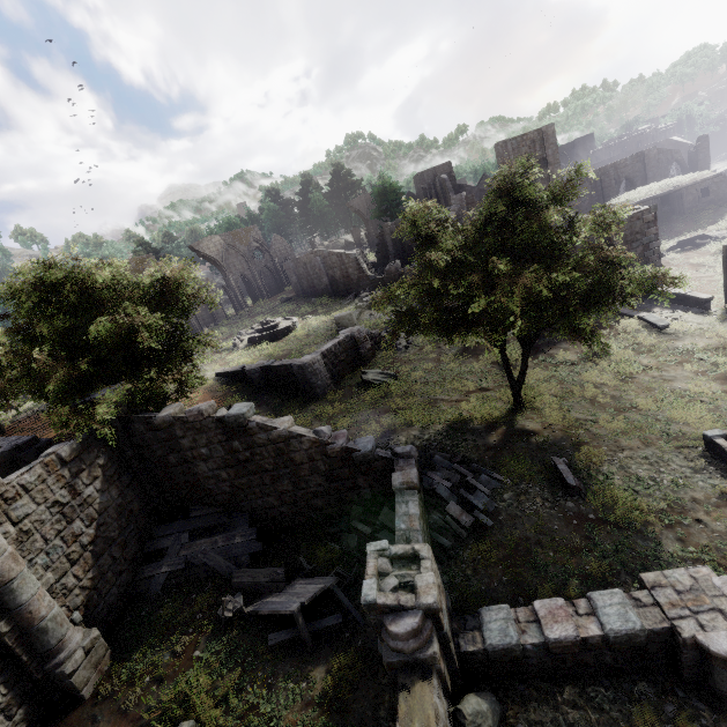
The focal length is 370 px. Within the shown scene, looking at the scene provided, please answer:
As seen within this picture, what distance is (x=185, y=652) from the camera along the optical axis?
9540mm

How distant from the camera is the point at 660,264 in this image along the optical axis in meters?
23.4

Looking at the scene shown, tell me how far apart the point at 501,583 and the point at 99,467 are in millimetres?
12266

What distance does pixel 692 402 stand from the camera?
14155mm

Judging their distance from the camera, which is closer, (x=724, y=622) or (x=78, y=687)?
(x=724, y=622)

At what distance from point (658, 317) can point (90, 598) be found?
25.9 metres

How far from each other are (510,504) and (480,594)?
3245mm

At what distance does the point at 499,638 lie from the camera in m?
7.42

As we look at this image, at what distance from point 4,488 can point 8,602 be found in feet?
8.42

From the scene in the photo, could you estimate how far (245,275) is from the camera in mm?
49198

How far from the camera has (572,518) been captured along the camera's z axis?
1096 centimetres

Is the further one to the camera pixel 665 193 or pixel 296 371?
pixel 665 193

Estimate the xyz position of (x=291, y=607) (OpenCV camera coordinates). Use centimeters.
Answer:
(-176, 596, 904)

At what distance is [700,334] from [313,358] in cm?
1927

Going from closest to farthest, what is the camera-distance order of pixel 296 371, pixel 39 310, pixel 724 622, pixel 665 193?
pixel 724 622 < pixel 39 310 < pixel 296 371 < pixel 665 193

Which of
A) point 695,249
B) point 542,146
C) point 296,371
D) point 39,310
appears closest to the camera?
point 39,310

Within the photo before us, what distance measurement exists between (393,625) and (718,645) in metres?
5.54

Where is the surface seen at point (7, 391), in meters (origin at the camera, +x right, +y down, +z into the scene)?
(-12.32, 0.96, 12.76)

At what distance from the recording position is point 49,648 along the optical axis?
342 inches

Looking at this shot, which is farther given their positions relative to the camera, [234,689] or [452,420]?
[452,420]

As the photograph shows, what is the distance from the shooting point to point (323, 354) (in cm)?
2271

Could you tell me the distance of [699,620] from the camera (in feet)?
22.1

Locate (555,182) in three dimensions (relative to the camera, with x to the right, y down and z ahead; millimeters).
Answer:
(7075, -6699, 13662)
